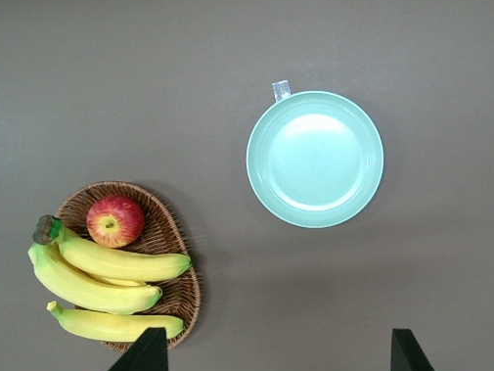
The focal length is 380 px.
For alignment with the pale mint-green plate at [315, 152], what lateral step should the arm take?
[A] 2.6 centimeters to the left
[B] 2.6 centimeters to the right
B

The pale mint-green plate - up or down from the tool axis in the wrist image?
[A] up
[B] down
A

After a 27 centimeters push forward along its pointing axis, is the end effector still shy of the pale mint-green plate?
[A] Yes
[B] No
A

